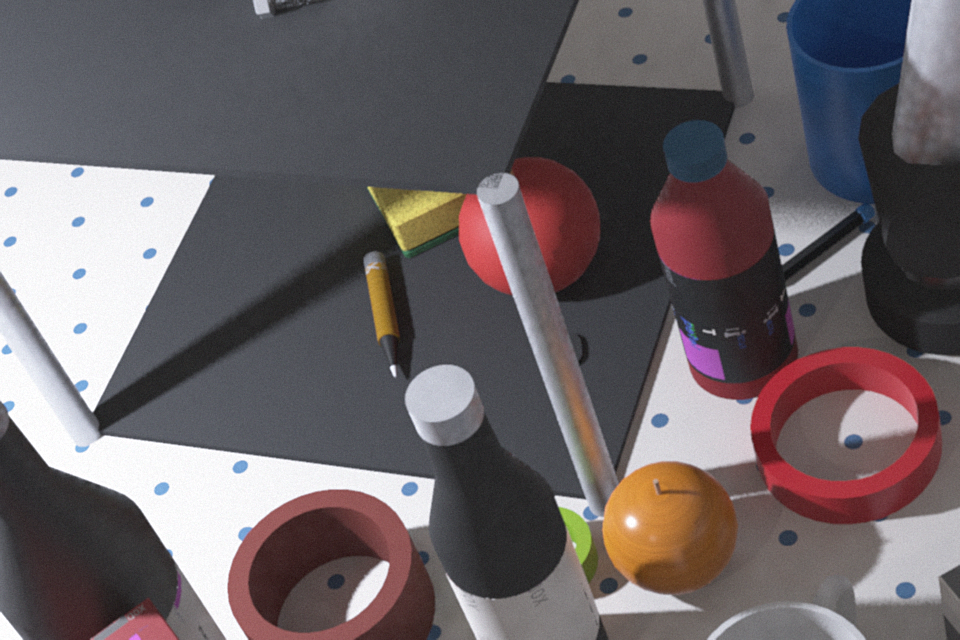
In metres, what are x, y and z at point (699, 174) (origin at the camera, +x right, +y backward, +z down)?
(0.107, -0.979, -0.071)

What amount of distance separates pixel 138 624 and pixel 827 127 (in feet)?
1.625

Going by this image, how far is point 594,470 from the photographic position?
3.383 ft

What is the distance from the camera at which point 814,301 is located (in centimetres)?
112.2

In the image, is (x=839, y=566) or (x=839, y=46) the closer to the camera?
(x=839, y=566)

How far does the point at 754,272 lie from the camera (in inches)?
40.10

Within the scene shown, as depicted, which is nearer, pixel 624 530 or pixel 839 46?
pixel 624 530

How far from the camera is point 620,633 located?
1.016 m

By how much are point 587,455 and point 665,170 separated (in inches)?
9.89

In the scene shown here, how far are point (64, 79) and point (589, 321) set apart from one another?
32.8cm

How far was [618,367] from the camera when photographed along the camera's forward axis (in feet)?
3.672

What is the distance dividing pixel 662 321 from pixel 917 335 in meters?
0.146

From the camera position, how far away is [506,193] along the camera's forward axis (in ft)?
2.894

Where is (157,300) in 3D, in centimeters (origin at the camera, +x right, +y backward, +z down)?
(-20.0, -124.2, -1.2)

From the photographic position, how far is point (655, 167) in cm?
121.1

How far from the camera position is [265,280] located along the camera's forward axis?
48.44 inches

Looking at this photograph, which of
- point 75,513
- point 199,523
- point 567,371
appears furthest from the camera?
point 199,523
